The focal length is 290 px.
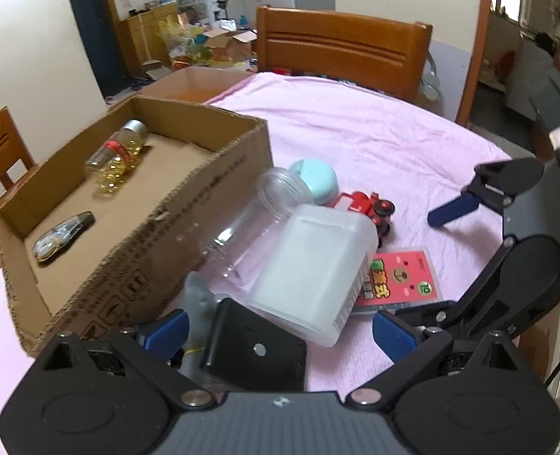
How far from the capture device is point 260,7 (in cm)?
51.6

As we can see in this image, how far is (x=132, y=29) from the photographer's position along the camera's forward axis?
2558mm

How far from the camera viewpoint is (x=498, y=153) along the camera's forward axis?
312mm

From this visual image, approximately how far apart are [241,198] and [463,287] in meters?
0.202

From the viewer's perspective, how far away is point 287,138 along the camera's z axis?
0.346 metres

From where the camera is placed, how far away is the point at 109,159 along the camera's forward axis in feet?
0.919

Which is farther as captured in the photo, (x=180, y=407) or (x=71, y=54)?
(x=71, y=54)

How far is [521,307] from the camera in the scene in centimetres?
10.0

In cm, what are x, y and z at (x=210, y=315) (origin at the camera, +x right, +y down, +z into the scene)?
(-4.0, 5.0, 15.9)

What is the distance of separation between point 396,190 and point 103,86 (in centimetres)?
401.1

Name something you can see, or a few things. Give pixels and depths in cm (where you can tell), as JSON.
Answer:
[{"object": "teal case", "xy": [315, 175], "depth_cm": 26.7}, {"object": "pink card box", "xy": [397, 282], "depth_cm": 20.1}, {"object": "clear jar", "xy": [253, 224]}, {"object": "white plastic bottle", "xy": [311, 270], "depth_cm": 16.9}, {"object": "cardboard box", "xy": [137, 255], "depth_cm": 16.9}, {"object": "red toy train", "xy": [366, 208]}]

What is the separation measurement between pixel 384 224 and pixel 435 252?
0.057 m

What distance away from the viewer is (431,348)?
74 millimetres

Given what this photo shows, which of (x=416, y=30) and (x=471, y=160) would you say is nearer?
(x=471, y=160)

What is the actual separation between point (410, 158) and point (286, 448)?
1.081ft

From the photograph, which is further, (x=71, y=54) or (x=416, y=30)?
(x=71, y=54)

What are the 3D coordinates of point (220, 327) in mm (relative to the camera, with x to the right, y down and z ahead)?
(-32, 54, 147)

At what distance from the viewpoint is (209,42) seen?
270.6 centimetres
